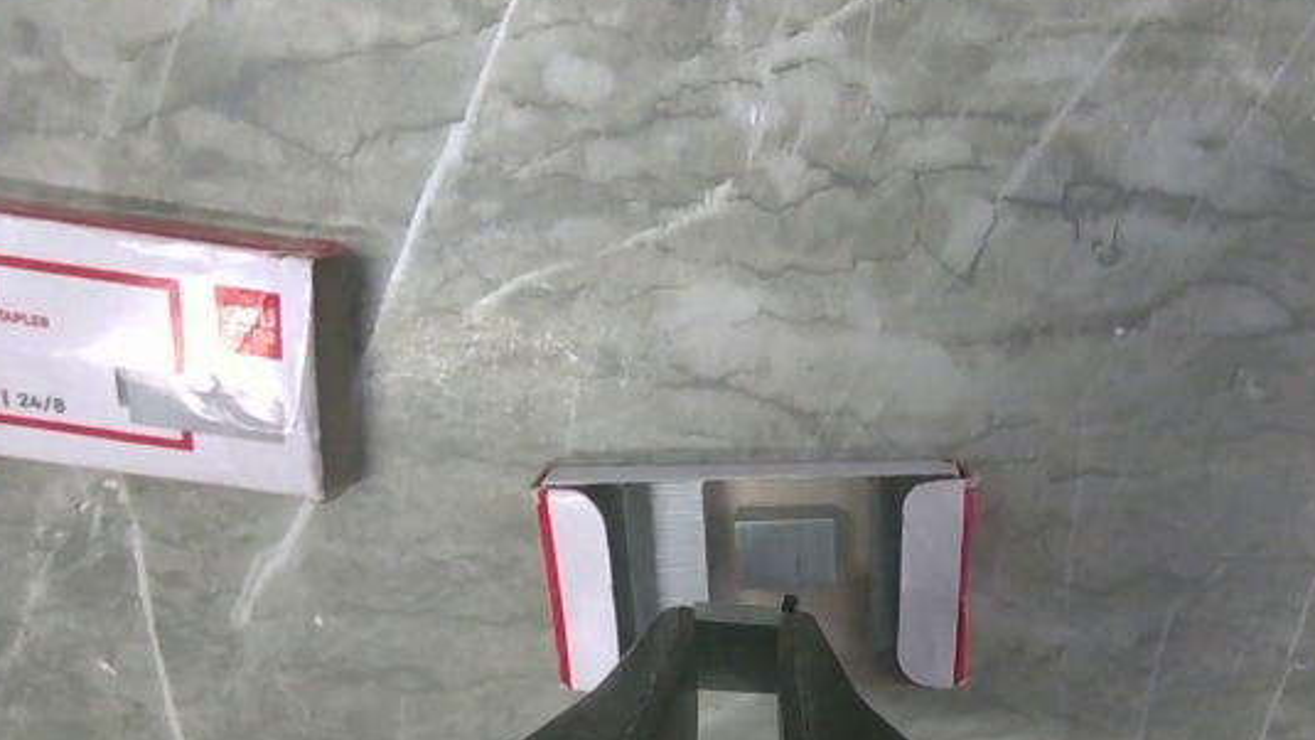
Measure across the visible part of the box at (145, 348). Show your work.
Physical size ≈ 4.0 cm
Edges: (130, 471), (161, 225)
Size in pixels = √((161 - 130)² + (471 - 225)²) = 248 px
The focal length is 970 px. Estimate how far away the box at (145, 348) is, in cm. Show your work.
Distance = focal length × physical size / size in pixels = 970 × 4.0 / 248 = 15.6 cm
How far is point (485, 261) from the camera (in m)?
0.149
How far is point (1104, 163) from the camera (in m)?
0.140
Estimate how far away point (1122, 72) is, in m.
0.135
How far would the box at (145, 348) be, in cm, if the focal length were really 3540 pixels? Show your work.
Distance = focal length × physical size / size in pixels = 3540 × 4.0 / 248 = 57.1 cm
